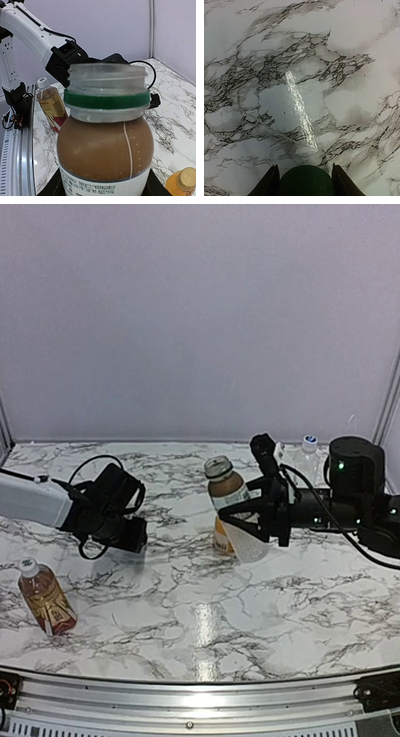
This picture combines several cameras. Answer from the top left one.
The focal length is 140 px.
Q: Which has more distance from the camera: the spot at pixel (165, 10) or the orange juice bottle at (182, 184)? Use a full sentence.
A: Between the orange juice bottle at (182, 184) and the spot at pixel (165, 10), the object deeper in the scene is the spot at pixel (165, 10).
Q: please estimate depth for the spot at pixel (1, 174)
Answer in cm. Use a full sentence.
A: Along the camera's viewing axis, the spot at pixel (1, 174) is 32.5 cm out.
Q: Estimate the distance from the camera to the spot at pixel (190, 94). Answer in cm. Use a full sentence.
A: The range from the camera to the spot at pixel (190, 94) is 50.6 cm.
